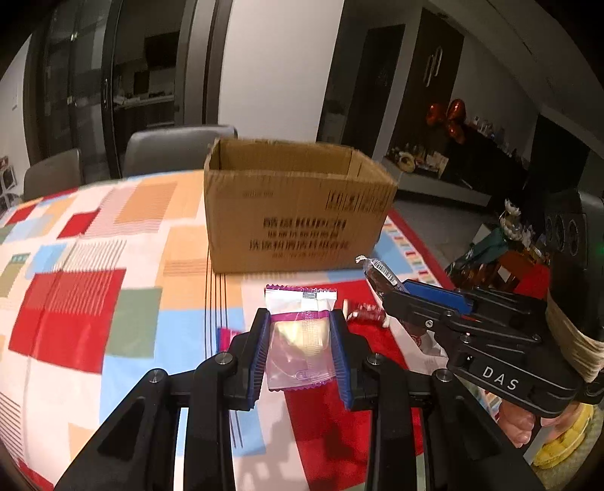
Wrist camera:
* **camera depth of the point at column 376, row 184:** 25.2 cm
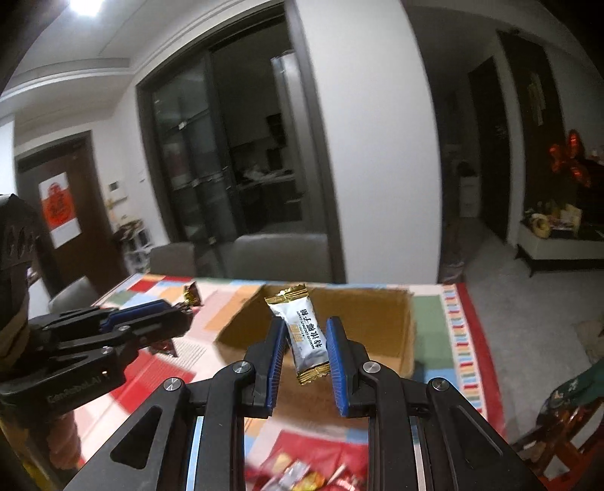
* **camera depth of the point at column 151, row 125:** 145.9 cm
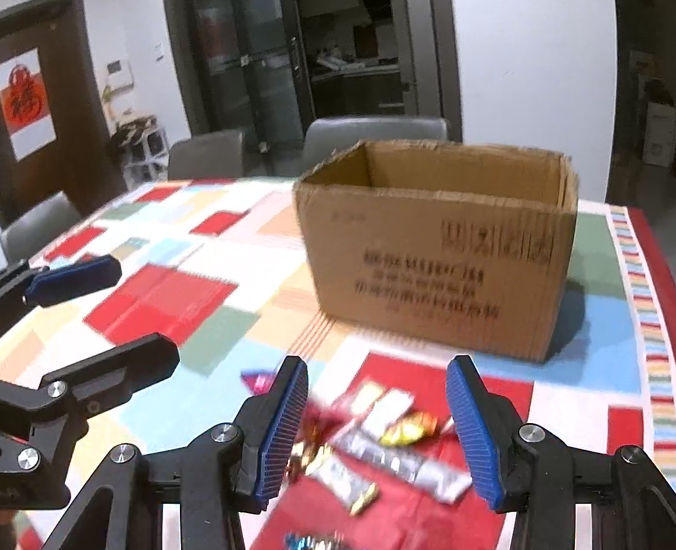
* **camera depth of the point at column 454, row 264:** 26.1 cm
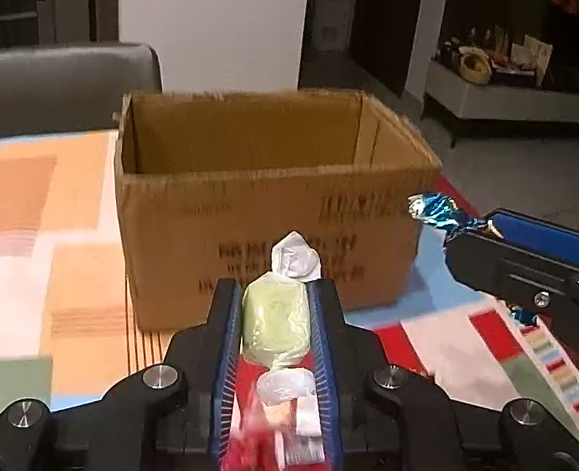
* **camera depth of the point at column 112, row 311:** 36.9 cm
